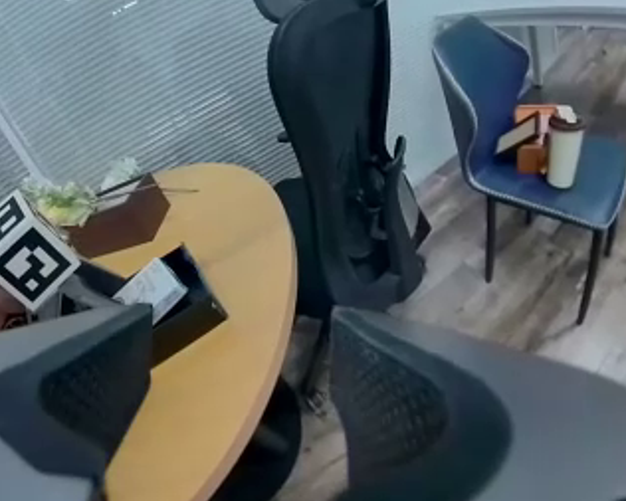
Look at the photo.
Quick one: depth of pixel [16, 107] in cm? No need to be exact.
around 56cm

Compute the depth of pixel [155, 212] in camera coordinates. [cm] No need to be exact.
around 56cm

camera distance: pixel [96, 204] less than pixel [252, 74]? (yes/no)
yes

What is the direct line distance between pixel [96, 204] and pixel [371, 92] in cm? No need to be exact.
around 67cm

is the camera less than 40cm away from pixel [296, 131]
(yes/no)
yes

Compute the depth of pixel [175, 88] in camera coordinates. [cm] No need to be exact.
around 79cm

